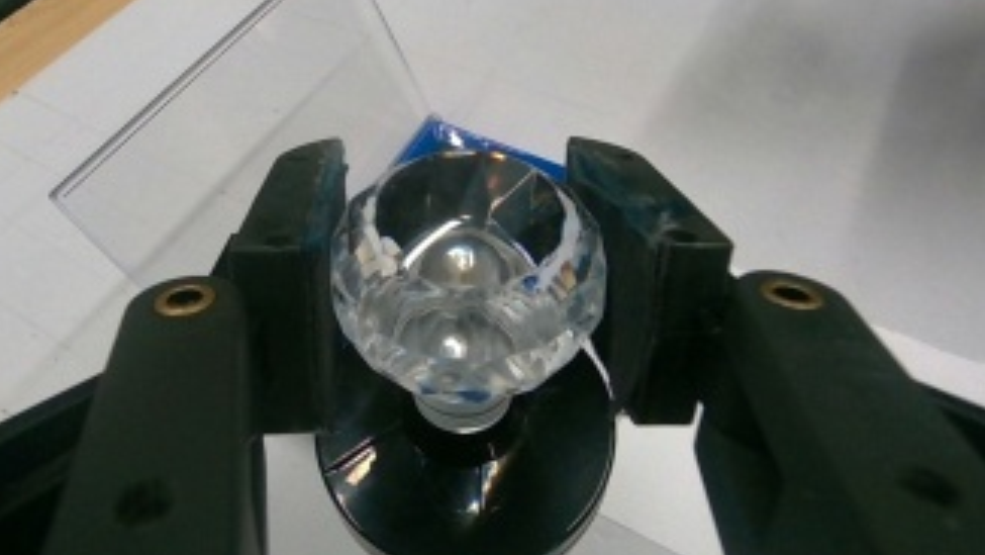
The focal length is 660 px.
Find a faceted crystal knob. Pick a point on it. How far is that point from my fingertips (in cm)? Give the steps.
Where the fingertips would meet: pixel (451, 208), depth ≈ 10.8 cm
Faceted crystal knob: pixel (468, 253), depth ≈ 9.2 cm
Ahead = object depth - fingertip depth = 9.2 - 10.8 = -1.6 cm
Right of the fingertips ≈ 0.2 cm
Down from the fingertips ≈ 0.7 cm
Straight-line distance = √(ahead² + right² + down²) = √((-1.6)² + 0.2² + 0.7²) = 1.8 cm
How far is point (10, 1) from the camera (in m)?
1.581
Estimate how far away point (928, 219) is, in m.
0.255
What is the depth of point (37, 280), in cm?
27.7
